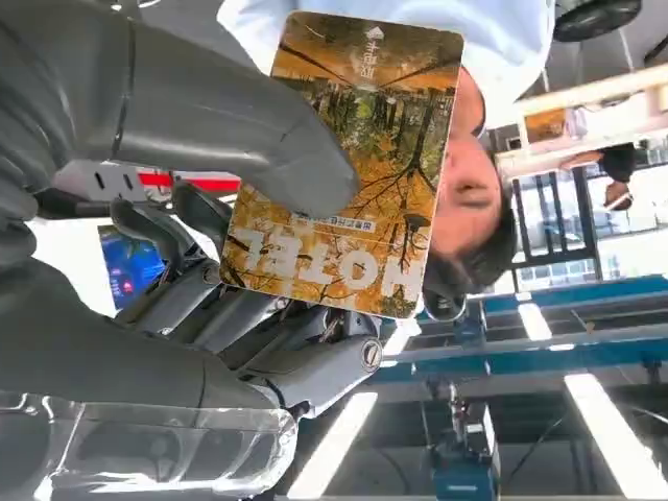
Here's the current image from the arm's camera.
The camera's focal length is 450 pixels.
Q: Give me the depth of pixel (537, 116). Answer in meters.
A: 2.515 m
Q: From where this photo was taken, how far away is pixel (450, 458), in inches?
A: 76.7 in
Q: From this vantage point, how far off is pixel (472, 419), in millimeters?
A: 1940 mm
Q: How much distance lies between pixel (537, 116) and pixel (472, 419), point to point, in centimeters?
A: 169.0 cm
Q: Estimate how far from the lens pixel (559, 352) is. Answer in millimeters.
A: 3494 mm
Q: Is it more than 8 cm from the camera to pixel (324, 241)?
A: yes
